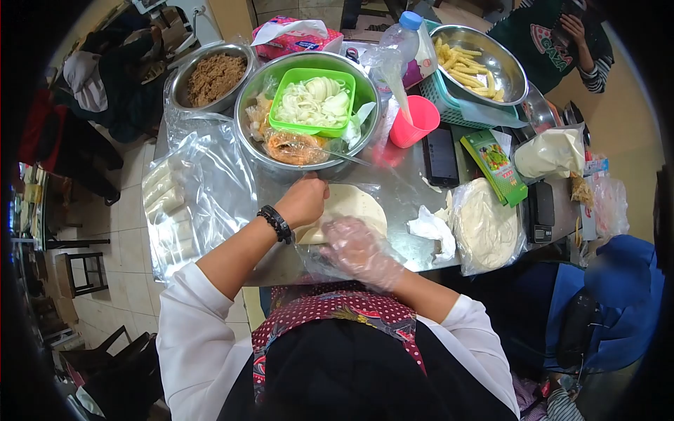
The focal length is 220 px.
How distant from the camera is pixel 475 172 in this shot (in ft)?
1.460

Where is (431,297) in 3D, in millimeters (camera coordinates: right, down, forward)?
(155, 133, 328)

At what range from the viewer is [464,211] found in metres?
0.400

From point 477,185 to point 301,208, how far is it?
37.7 centimetres

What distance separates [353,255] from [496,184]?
1.180ft

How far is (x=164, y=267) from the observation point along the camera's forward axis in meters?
0.312

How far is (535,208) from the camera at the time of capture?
15.71 inches

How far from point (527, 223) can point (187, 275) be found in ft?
2.433

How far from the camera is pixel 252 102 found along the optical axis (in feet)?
1.204

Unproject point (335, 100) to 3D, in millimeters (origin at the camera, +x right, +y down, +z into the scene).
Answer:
(-11, -234, 377)

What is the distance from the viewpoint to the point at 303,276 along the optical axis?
389 mm

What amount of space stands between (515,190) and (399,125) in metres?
0.312

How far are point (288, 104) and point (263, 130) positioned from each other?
70mm

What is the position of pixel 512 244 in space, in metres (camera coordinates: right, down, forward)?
(0.429, 0.063, 0.410)

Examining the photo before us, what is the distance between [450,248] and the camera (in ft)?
1.293

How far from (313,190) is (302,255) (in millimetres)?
124

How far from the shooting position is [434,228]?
16.02 inches

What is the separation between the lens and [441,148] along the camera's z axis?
0.428m
